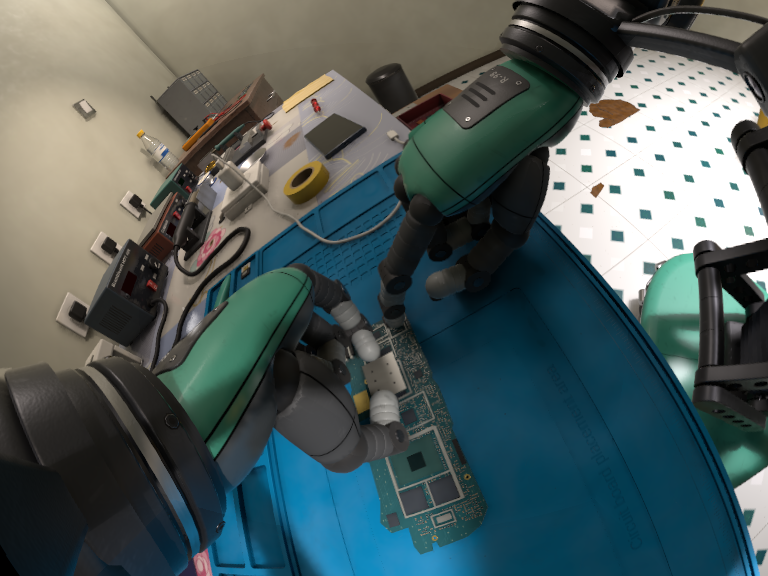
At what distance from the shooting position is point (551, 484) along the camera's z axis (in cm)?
11.7

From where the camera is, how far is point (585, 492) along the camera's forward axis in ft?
0.35

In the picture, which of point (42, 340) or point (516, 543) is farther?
point (42, 340)

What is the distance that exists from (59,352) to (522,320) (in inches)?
30.75

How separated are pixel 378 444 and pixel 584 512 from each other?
0.11 metres

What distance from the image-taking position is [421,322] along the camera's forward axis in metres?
0.20

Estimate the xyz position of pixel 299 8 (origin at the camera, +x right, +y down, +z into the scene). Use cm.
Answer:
(-51.7, -171.0, 132.2)

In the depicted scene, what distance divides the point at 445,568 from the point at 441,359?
0.408 feet

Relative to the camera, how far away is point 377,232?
0.27 m

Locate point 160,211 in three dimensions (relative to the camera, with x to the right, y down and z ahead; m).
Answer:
(-0.530, -0.181, 0.595)

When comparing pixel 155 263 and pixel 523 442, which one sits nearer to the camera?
pixel 523 442

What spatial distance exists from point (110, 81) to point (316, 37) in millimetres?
1259

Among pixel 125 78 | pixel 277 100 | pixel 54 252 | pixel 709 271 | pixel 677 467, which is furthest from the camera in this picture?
pixel 277 100

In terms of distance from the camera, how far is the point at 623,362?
128 mm

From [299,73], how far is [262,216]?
71.71 inches

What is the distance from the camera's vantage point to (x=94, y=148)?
643mm

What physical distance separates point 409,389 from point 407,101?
1.95m

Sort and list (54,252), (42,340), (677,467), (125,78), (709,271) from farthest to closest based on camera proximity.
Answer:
(125,78)
(54,252)
(42,340)
(709,271)
(677,467)

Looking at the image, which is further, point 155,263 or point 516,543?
point 155,263

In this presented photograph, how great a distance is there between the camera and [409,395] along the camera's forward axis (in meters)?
0.18

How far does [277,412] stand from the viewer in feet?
0.30

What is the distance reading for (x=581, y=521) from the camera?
0.10 m

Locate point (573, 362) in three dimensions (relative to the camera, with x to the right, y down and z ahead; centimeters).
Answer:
(10.1, 4.0, 14.3)
